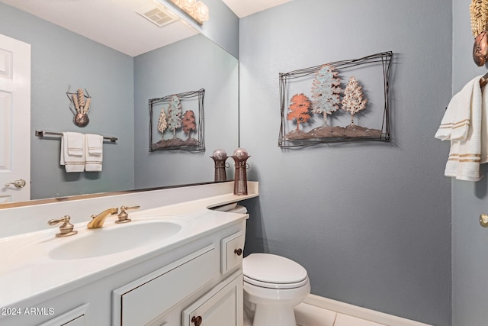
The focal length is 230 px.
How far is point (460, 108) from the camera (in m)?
0.919
